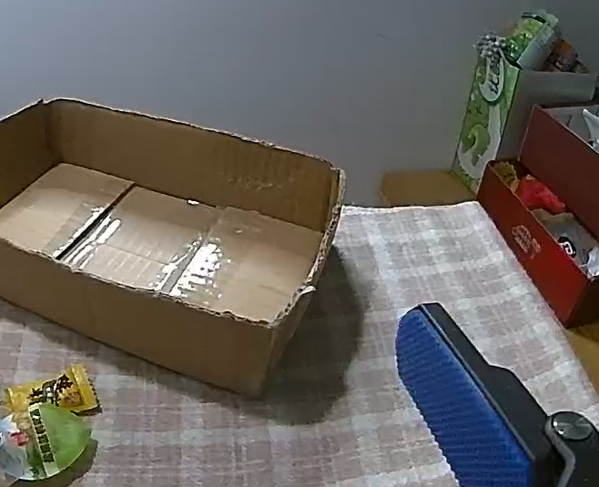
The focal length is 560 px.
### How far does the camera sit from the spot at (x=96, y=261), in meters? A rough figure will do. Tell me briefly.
I'd say 0.36 meters.

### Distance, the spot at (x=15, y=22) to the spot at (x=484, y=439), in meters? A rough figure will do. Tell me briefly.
That's roughly 0.78 meters.

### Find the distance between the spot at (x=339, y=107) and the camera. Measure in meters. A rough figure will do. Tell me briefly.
It's 0.87 meters away.

